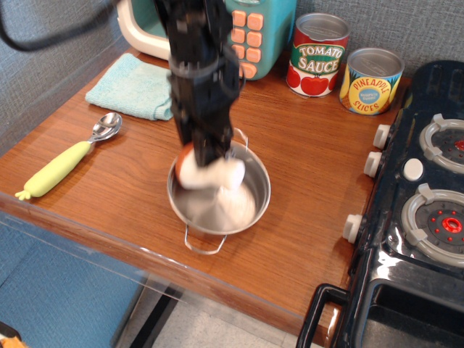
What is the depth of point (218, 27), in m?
0.321
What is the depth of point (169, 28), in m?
0.324
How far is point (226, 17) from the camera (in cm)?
32.9
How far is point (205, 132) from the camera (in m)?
0.380
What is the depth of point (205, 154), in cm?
39.4
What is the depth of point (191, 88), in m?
0.353
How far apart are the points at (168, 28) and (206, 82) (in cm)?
5.2
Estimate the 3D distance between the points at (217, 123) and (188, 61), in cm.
5.6
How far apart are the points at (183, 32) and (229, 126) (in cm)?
8.4
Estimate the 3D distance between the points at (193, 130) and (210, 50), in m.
0.106
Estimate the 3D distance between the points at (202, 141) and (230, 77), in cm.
5.9
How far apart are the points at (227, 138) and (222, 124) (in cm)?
1.5
